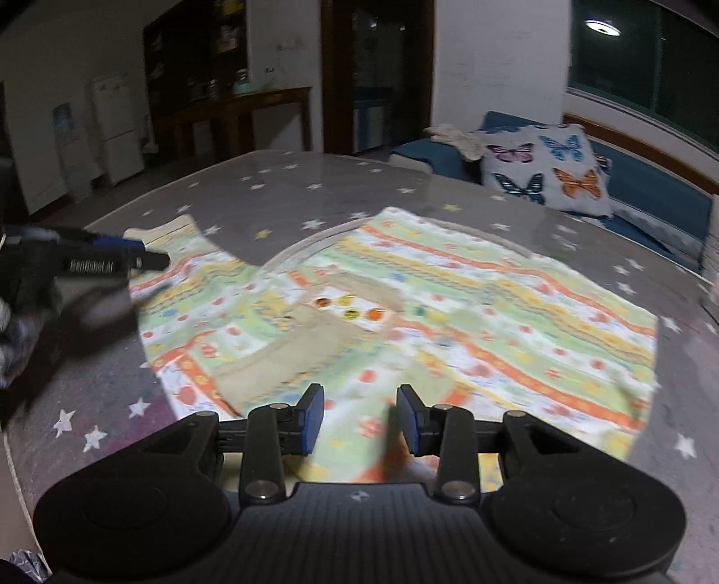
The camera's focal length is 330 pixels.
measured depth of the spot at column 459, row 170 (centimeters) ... 131.7
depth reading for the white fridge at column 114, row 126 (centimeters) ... 269.9
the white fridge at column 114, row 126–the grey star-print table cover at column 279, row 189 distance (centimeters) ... 408.1
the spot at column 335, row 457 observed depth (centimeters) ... 15.7
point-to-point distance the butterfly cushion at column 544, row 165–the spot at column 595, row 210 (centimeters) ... 29.6
